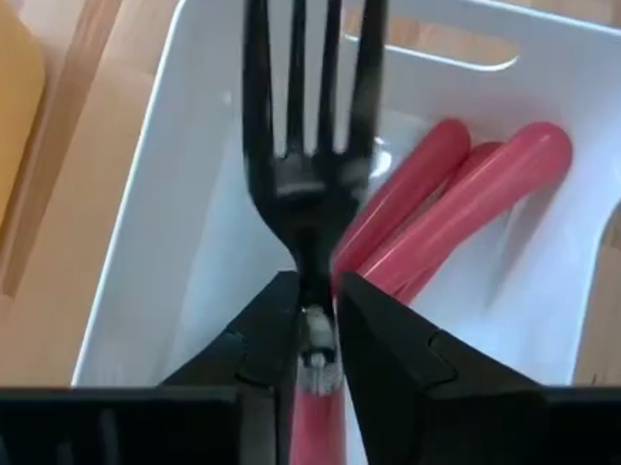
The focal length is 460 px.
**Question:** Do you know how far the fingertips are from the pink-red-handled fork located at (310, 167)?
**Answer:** Something like 30 mm.

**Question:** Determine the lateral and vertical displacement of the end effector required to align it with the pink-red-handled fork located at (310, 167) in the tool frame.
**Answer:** Move the gripper 3 mm to the left and 29 mm up.

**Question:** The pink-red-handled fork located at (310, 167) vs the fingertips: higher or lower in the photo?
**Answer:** The pink-red-handled fork located at (310, 167) is higher in the photo.

